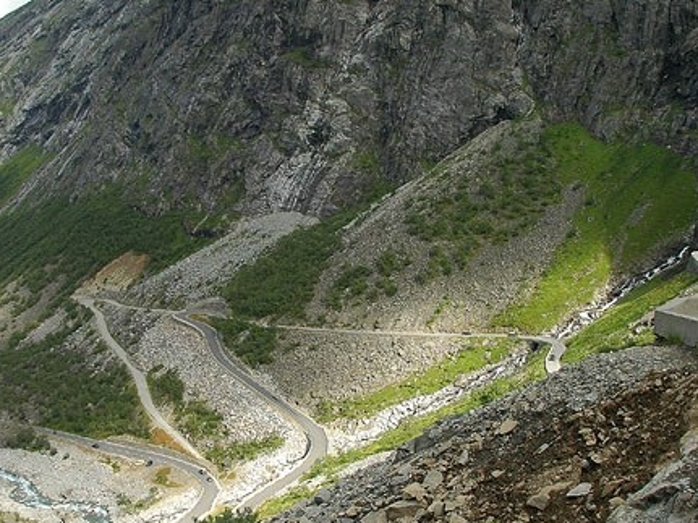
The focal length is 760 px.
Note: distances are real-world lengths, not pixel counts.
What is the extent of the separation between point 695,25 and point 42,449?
7032cm

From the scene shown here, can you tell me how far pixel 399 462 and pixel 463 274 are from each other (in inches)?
1706

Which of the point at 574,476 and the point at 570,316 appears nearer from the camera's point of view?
the point at 574,476

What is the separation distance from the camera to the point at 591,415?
1622cm

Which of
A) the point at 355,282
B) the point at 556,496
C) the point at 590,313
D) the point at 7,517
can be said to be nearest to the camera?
the point at 556,496

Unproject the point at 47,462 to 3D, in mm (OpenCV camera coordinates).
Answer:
(-24427, 16289, 60238)

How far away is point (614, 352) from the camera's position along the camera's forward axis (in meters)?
20.4

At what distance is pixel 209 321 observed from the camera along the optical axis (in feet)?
240

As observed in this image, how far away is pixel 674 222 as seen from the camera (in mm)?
62690

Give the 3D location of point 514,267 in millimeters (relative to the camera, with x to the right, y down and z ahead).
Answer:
(13877, 569, 64483)

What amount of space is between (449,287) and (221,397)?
20954 millimetres

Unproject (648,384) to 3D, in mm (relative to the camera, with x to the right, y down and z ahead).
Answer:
(6427, 2651, 16507)

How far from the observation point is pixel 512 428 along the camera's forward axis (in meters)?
17.6

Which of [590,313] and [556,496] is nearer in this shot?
[556,496]

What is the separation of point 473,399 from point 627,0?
5166 cm

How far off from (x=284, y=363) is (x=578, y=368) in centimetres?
4413

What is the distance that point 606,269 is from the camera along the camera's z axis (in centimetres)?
6127

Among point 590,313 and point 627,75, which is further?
point 627,75

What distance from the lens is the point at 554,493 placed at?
14.2 meters

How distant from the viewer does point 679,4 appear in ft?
243

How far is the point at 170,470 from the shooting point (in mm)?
53384

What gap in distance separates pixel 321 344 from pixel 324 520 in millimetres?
43102

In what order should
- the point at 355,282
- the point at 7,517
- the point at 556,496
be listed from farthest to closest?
the point at 355,282 → the point at 7,517 → the point at 556,496
